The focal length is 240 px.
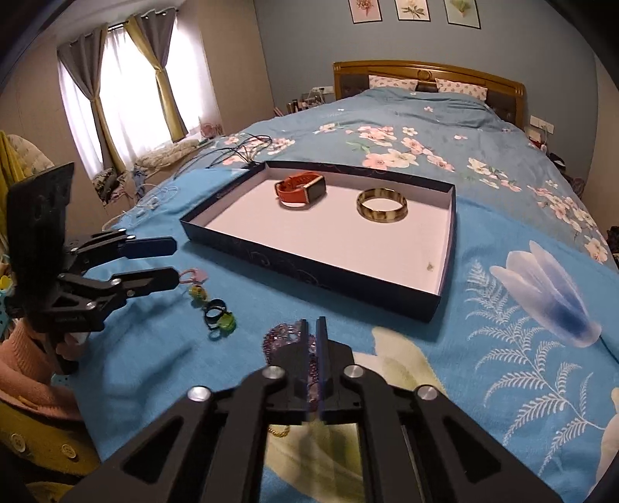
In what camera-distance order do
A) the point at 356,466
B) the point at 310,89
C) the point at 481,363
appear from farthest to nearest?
1. the point at 310,89
2. the point at 481,363
3. the point at 356,466

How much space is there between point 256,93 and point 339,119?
6.813ft

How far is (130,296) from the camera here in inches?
5.14

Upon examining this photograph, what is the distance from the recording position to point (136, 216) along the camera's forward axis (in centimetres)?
39.1

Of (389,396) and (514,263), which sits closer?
(389,396)

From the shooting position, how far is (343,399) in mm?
71

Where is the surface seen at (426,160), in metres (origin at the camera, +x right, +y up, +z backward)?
(0.305, 0.284, -0.527)

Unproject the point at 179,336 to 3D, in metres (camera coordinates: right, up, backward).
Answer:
(-0.116, -0.060, -0.181)

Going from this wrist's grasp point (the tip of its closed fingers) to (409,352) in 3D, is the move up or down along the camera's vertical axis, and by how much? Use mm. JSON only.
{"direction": "down", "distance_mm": 21}

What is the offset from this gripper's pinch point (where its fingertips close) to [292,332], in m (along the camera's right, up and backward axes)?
(-0.014, -0.009, -0.036)

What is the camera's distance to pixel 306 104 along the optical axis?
211.2cm

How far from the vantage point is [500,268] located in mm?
178

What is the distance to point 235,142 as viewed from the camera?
1.00 metres

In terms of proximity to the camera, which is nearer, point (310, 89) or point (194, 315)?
point (194, 315)

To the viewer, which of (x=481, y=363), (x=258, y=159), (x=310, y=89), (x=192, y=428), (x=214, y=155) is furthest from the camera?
(x=310, y=89)

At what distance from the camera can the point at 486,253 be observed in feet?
0.64

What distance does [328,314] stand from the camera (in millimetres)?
180

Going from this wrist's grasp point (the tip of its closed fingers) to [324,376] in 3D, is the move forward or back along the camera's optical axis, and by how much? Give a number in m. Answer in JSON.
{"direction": "back", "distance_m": 0.050}

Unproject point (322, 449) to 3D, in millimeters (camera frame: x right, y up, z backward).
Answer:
(7, -106, -110)

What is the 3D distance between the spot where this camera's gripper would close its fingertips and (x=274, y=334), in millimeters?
52

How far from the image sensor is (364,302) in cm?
18.1

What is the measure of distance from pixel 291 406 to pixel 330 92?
2.71 m

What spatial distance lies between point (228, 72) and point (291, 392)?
2.87m

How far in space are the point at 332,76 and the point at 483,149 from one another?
1.98 meters

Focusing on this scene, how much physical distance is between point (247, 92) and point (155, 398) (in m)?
2.93

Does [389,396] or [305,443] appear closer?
[389,396]

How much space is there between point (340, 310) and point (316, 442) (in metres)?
0.10
